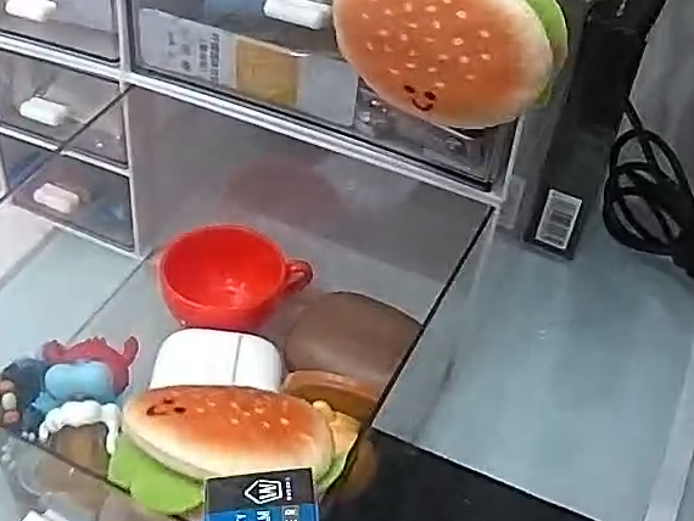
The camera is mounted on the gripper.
### If someone blew on the red cup from the side facing away from the middle of the photo, which way would it drift in the image, right or left?
right

### If the red cup shifted slightly right in the frame, would the horizontal distance between the red cup and the sandwich toy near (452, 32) shrink?
yes

### Assuming they are the same real size, which would fill less of this camera's frame, the red cup or the sandwich toy?
the red cup

